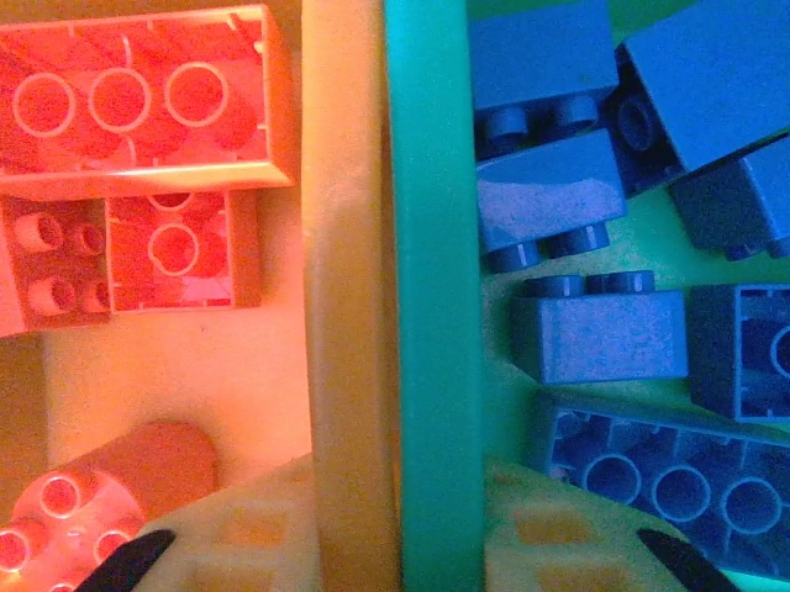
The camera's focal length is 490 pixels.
If the blue lego at <605, 329> were dragged vertically to the bottom of the photo, would the bottom-left quarter contain it?
no
Suppose a robot must pull the blue lego at <605, 329>, not push it, so it ends up further off-centre in the image. Which side of the blue lego at <605, 329> should the gripper hold, left or right?
right
Suppose the gripper picks items starting from the bottom of the frame and working up. Which of the blue lego at <605, 329> or the blue brick at <731, 204> does it pick first?
the blue lego
